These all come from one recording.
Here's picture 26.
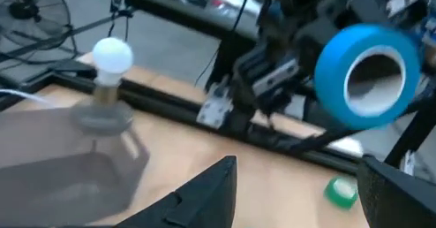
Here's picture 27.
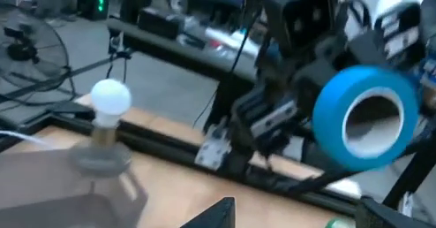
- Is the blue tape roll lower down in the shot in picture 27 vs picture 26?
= yes
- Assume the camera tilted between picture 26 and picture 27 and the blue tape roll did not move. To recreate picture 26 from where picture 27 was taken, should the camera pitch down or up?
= down
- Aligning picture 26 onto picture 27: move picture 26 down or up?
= down
